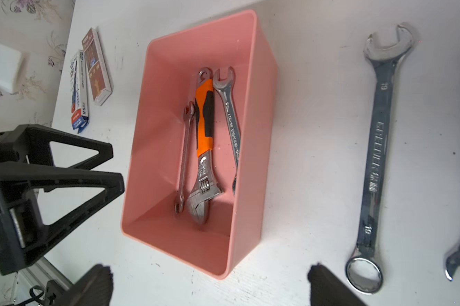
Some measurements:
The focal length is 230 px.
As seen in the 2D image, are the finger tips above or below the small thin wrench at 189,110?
below
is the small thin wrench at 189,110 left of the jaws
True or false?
true
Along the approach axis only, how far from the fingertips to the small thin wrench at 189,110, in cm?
~27.2 centimeters
